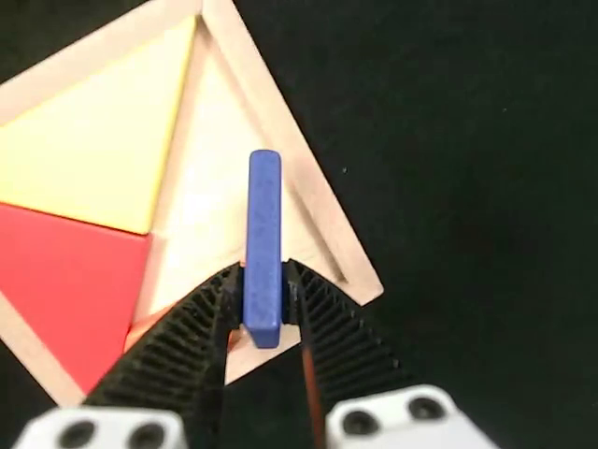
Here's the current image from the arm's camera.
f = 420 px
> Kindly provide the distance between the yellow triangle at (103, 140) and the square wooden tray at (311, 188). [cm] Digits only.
7.3
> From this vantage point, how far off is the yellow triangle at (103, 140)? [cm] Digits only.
14.1
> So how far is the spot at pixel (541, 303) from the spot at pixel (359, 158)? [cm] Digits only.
10.7
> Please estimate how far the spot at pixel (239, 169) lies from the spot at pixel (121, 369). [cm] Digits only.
8.1
